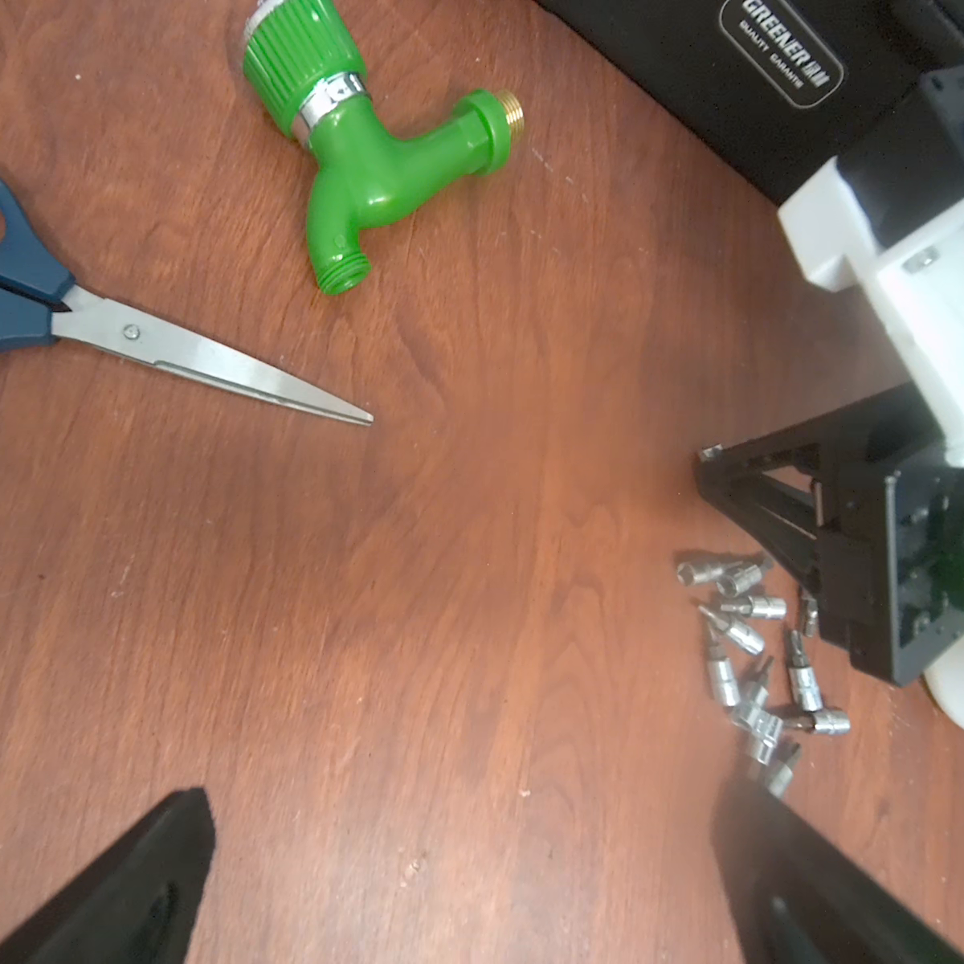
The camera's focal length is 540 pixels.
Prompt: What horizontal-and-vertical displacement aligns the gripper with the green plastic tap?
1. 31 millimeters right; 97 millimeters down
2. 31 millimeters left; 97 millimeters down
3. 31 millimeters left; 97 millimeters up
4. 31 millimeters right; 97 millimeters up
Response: 3

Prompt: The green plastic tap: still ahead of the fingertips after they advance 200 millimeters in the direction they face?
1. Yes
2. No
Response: 2

